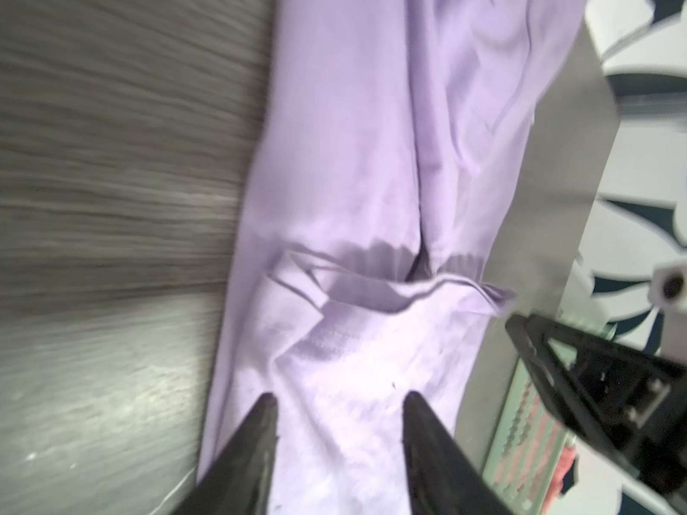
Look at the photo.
Looking at the point at (457,130) and the point at (196,384), the one further back is the point at (457,130).
Of the point at (629,490) and the point at (475,262), the camera is farther from the point at (629,490).
Comparing the point at (517,389) with the point at (462,330), the nearer to the camera is the point at (462,330).
The point at (406,497) has a depth from the camera of nine inches.
